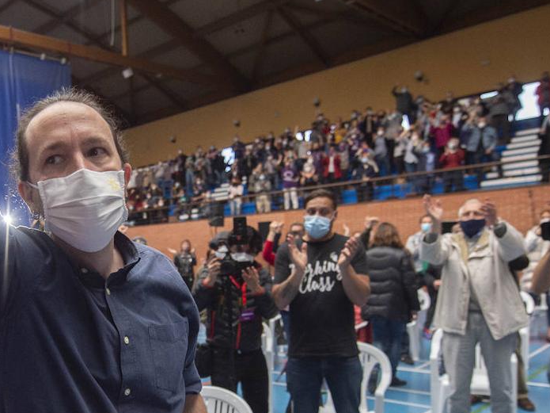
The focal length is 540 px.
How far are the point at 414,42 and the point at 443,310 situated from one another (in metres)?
13.2

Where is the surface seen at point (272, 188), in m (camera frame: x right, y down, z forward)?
(-0.08, -0.54, 15.41)

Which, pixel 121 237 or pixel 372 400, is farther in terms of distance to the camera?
pixel 372 400

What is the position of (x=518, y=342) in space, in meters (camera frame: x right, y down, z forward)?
(2.17, 1.20, 5.01)

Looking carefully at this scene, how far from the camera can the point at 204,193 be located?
16905mm

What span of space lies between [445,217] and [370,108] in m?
4.50

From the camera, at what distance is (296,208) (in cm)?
1371

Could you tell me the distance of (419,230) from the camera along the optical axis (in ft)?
38.5

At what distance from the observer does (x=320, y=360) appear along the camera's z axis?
11.1 ft

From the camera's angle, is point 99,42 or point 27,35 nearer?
point 27,35

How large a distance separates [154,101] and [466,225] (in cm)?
1973

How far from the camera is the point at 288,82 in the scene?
18523 millimetres

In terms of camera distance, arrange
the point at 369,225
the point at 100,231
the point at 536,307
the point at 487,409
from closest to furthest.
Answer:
the point at 100,231, the point at 487,409, the point at 369,225, the point at 536,307

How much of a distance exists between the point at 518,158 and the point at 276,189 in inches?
249

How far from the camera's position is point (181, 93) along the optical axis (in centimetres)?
2134

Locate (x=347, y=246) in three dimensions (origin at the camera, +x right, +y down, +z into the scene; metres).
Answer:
(0.43, 0.23, 3.27)

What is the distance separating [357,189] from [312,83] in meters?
5.86

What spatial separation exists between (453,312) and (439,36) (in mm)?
12979

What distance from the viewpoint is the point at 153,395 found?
1.02m

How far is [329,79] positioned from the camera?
1759 cm

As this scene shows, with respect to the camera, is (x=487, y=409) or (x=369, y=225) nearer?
(x=487, y=409)

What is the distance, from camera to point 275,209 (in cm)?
1454

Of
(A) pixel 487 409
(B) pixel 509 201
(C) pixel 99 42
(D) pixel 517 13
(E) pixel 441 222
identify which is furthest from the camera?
(C) pixel 99 42
